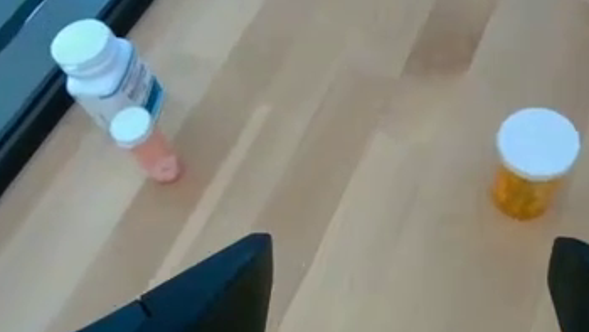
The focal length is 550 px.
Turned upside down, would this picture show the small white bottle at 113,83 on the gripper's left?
no

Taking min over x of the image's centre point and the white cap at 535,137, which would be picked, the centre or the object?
the centre

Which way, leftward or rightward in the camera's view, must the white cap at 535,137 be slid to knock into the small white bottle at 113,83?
leftward

